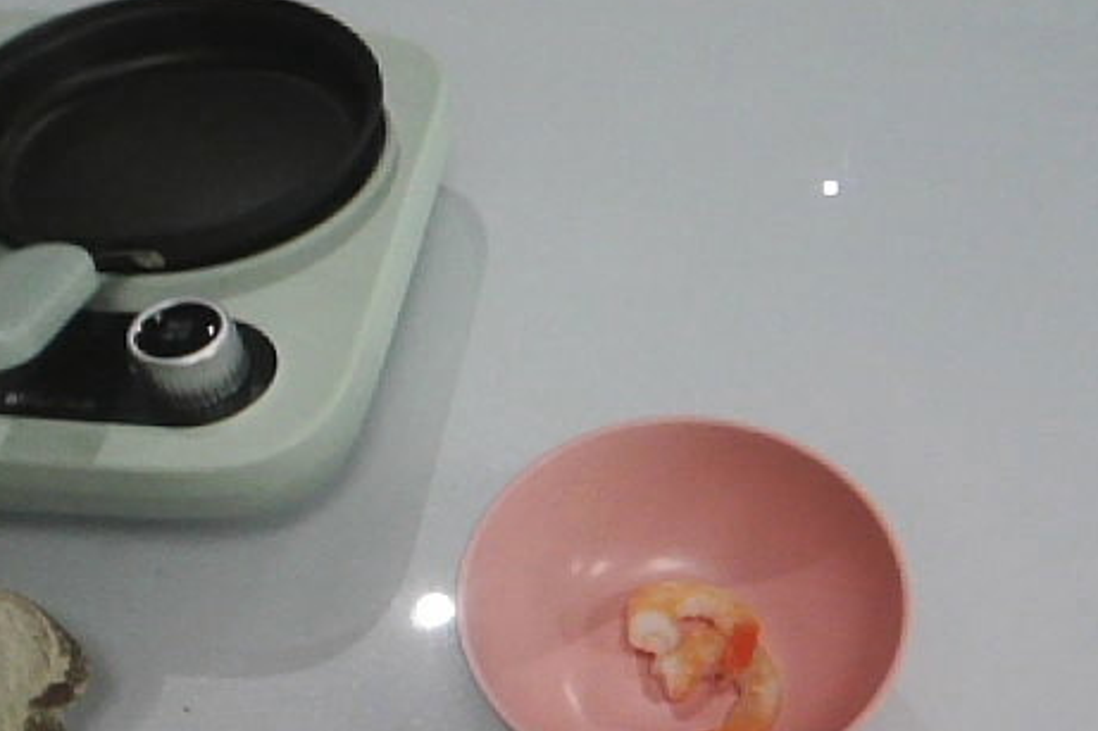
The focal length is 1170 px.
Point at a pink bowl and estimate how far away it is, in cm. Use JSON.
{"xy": [682, 498], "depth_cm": 39.6}
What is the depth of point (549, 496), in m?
0.378
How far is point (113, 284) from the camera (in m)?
0.417
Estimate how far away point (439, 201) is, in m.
0.545
